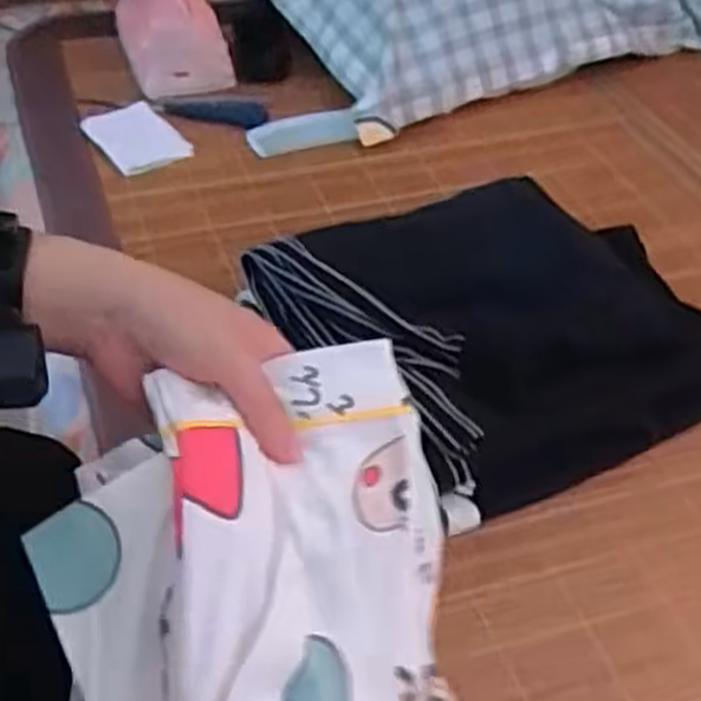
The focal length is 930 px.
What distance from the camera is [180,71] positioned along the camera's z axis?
86.3cm

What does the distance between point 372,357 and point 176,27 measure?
535 millimetres

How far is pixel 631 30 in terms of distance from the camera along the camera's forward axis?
39.70 inches

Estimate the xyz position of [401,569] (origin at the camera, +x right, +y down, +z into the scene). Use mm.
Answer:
(23, 104, 458)

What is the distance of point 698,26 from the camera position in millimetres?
1035

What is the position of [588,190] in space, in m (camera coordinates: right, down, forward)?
(0.210, -0.144, 0.858)

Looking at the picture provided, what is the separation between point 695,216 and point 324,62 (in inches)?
14.68

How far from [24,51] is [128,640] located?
67.5 cm

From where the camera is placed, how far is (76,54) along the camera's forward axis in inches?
35.11

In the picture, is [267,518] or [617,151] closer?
[267,518]

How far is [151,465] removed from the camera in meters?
0.386

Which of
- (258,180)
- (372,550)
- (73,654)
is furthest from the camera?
(258,180)

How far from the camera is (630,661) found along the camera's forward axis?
0.543 meters

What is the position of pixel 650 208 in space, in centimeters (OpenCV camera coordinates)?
(26.1, -12.6, 84.8)

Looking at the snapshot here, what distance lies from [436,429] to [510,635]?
0.122 m

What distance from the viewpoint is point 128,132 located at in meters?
0.821

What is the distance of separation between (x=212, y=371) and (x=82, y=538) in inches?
3.66

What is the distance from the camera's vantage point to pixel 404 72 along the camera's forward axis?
86.7cm

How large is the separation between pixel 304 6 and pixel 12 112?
12.06 inches

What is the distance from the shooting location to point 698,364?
63.6 centimetres

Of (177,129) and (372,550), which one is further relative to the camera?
(177,129)

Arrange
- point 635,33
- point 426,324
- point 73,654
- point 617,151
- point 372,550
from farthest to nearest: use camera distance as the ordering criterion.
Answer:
point 635,33 > point 617,151 > point 426,324 > point 372,550 > point 73,654

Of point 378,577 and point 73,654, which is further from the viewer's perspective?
point 378,577
